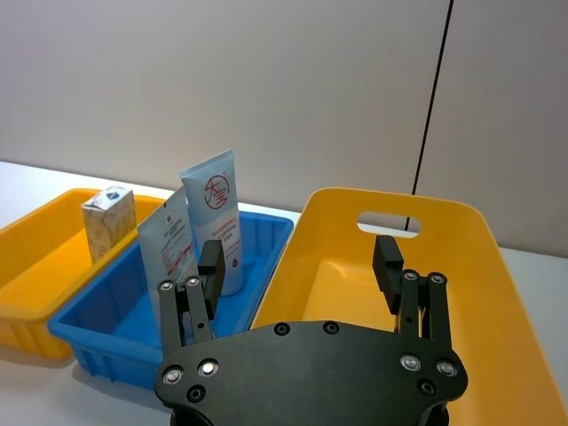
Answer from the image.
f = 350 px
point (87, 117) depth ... 64.9 cm.
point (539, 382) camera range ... 22.6 cm.
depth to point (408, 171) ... 51.0 cm.
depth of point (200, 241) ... 38.7 cm.
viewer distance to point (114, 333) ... 38.3 cm.
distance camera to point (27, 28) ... 58.9 cm.
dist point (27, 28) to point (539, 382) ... 82.3 cm.
